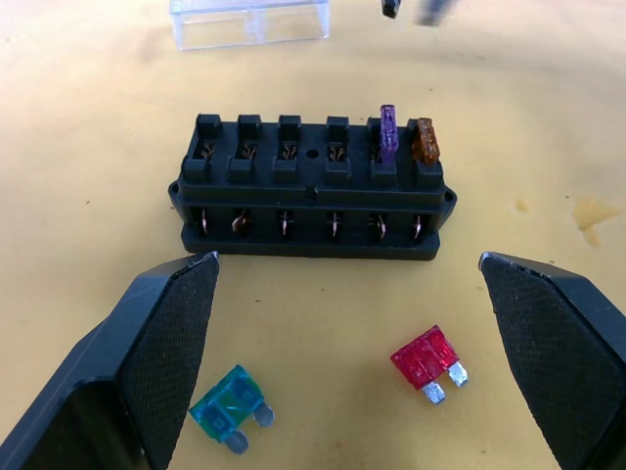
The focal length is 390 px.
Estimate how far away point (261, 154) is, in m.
0.145
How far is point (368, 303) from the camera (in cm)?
13.8
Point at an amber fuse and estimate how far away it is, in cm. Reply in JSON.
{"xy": [425, 142], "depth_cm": 13.5}
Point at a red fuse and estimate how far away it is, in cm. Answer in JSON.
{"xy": [427, 359], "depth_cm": 12.1}
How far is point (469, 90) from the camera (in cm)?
21.0
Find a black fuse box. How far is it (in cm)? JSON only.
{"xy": [308, 191], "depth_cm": 13.7}
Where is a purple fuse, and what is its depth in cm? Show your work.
Position in the image: (388, 130)
Edges: (389, 105), (389, 164)
Size in the image = 164 - 105 = 59 px
Real size: about 2.2 cm
Distance = focal length * real size / size in the image = 390 * 2.2 / 59 = 14.5 cm
